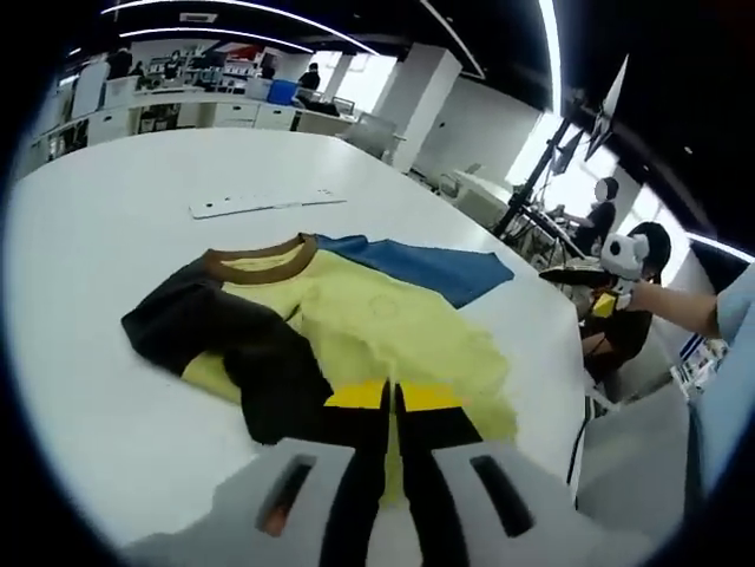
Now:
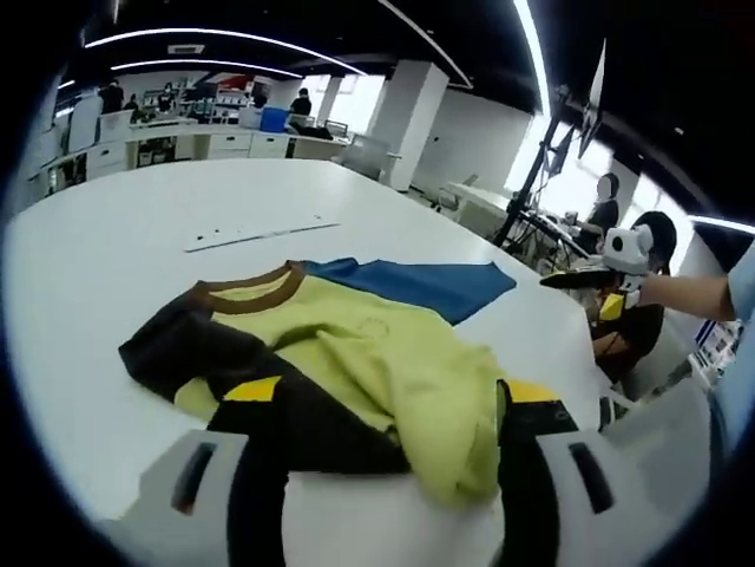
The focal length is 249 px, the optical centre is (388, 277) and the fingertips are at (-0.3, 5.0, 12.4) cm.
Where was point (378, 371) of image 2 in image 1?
[385, 351]
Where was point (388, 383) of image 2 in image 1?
[395, 364]
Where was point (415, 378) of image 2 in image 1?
[423, 359]
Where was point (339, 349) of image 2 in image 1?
[348, 325]
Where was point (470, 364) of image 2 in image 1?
[473, 348]
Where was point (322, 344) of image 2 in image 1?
[332, 319]
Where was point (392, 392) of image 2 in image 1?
[400, 372]
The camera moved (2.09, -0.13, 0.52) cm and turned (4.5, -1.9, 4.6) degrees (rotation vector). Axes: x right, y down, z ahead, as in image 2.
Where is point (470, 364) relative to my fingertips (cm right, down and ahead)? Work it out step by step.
Same point in image 1: (473, 348)
Lens distortion: small
Without the rotation = (473, 348) rotated by (-4.5, 1.9, -4.6) degrees = (491, 363)
Disparity in x = 491 − 470 = 21 px
Pixels from centre = 491 − 388 = 103 px
Depth = (focal length × move right − pixels from centre × move ahead) ÷ disparity = (249 × 2.09 − 103 × 0.52) ÷ 21 = (520.41 − 53.56) ÷ 21 = 466.85 ÷ 21 = 22.2 cm
Right of the camera ≈ 7.9 cm
Down from the camera ≈ 8.4 cm
Offset = (right, down, depth) − fingertips = (7.9, 8.4, 22.2) − (-0.3, 5.0, 12.4) = (8.2, 3.4, 9.8) cm
Between the fingers? no
